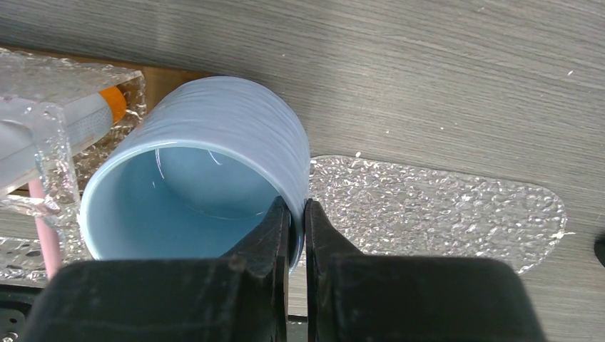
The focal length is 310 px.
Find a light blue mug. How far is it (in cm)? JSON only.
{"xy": [181, 192], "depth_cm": 18.0}
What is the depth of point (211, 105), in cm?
13.3
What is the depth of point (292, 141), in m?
0.148
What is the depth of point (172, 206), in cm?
17.5
